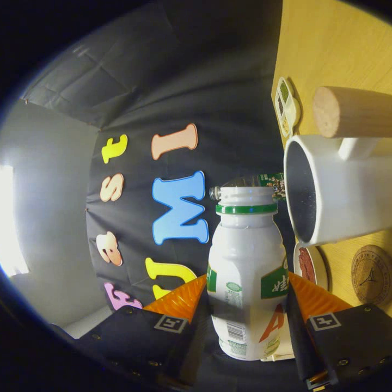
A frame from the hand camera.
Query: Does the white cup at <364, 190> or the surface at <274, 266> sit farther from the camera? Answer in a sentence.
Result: I think the surface at <274, 266>.
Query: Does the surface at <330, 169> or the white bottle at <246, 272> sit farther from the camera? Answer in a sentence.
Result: I think the white bottle at <246, 272>.
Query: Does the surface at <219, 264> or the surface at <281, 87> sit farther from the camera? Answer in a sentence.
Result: I think the surface at <281, 87>.
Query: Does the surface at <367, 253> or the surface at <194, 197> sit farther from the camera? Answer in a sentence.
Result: I think the surface at <194, 197>.
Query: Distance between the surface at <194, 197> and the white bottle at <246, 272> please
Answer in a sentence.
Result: It comes to 70.3 centimeters.
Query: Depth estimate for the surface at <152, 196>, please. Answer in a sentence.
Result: It's about 87.1 centimeters away.
